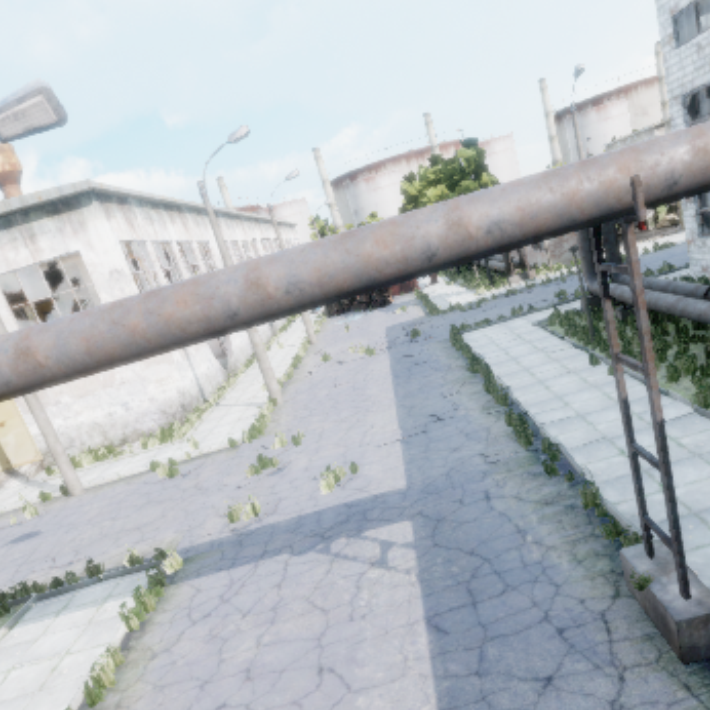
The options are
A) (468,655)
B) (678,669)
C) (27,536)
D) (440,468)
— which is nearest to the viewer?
(678,669)

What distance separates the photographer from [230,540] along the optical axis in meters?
14.5

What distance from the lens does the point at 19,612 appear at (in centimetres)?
1375

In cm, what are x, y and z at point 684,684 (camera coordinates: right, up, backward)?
(354, -352, -631)

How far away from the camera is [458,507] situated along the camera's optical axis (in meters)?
12.5

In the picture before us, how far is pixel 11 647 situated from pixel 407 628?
8.38 m

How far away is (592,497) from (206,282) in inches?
303

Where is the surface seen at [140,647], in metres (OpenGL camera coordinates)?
(-3.66, -5.05, -10.87)

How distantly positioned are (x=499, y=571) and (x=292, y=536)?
5320 mm

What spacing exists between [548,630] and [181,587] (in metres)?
7.77

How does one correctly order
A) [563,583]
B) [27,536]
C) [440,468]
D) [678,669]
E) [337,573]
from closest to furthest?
[678,669], [563,583], [337,573], [440,468], [27,536]

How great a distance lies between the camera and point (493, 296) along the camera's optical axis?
3972 cm

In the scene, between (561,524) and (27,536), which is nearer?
(561,524)

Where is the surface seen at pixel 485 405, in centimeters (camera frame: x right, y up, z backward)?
(376, -152, -1852)

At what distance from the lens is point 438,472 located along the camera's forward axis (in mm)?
14656

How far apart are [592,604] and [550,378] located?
11881 mm

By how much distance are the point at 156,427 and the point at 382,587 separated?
20.9m

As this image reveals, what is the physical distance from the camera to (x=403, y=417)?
2014 centimetres

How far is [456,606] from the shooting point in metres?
9.12

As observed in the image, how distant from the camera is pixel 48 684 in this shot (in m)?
10.6

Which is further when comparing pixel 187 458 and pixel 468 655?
pixel 187 458

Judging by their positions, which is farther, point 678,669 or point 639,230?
point 639,230

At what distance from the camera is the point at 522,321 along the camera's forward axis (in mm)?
30011
